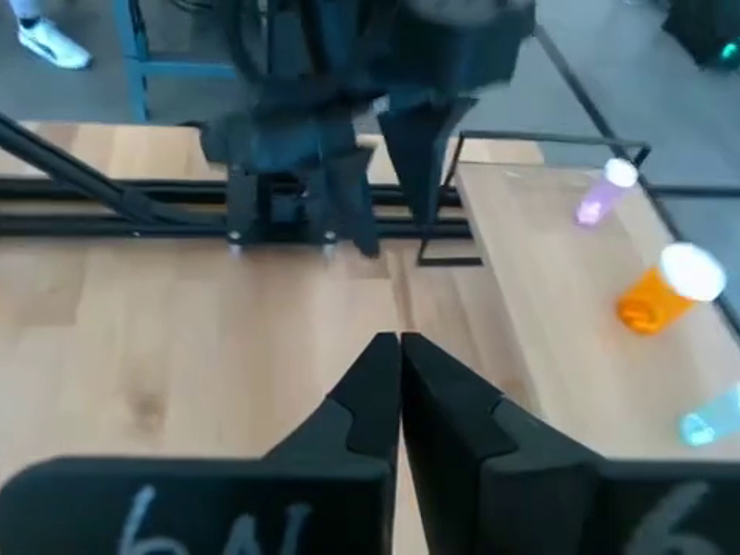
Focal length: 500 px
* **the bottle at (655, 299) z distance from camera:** 39.4 centimetres
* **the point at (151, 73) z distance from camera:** 183.8 centimetres
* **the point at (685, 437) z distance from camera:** 36.1 centimetres
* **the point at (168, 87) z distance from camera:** 199.4 centimetres
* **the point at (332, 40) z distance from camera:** 24.2 centimetres
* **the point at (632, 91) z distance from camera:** 266.3 centimetres
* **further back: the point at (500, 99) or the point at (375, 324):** The point at (500, 99)
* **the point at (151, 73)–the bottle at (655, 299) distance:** 195.3 centimetres
